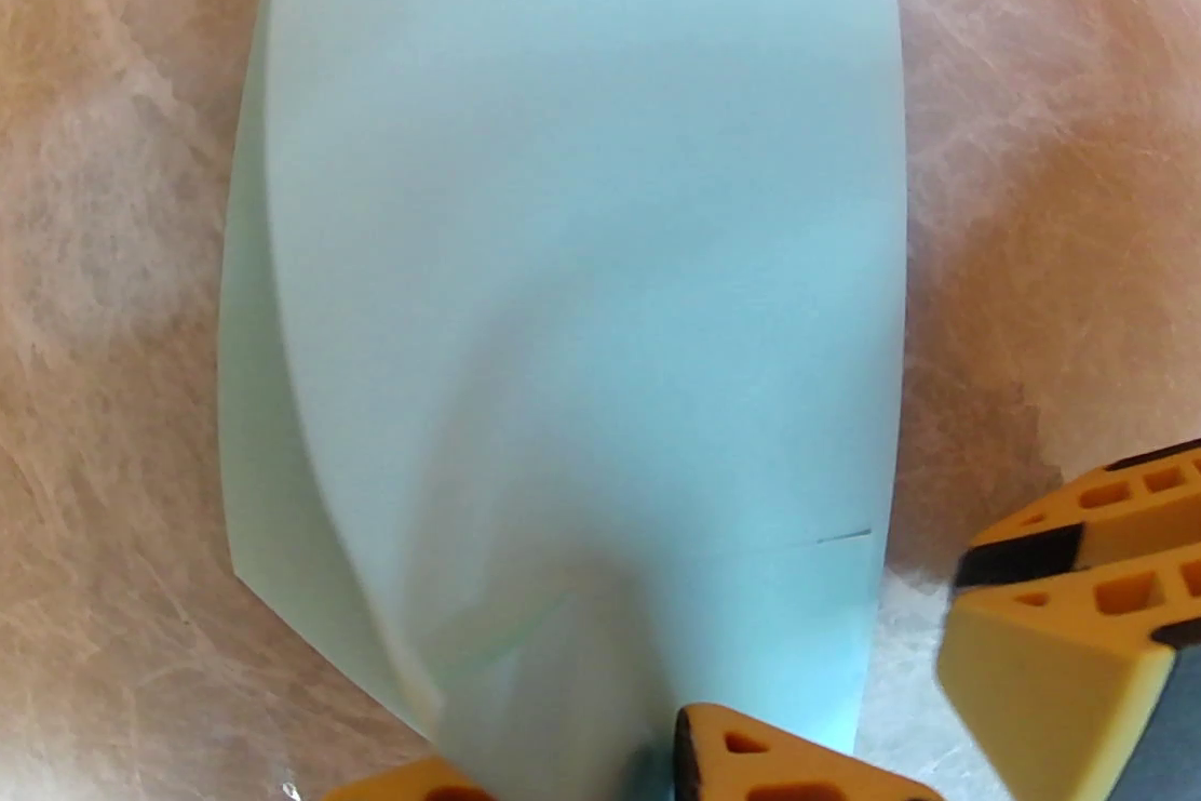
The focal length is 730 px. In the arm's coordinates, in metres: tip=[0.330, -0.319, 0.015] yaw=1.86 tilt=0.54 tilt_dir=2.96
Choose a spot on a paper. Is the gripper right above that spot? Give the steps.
Paper: at (565, 270)
Where the gripper would land: (574, 694)
Error right in the image: about 0.000 m
Error up in the image: about 0.057 m
Image right, in the arm's axes = (cos(yaw), sin(yaw)) = (cos(1.86), sin(1.86)) = (-0.285, 0.958)
Image up, in the arm's axes = (-sin(yaw), cos(yaw)) = (-0.958, -0.285)
Move = error right * image right + error up * image up = 0.000 * (-0.285, 0.958) + 0.057 * (-0.958, -0.285) = (-0.055, -0.016) m
Goal = tip + move = (0.330, -0.319) + (-0.055, -0.016) = (0.275, -0.335) m
Length of the move = sqrt((-0.055)^2 + (-0.016)^2) = 0.057 m
Lined up (within 0.02 m)? 0.057 >= 0.02, so no
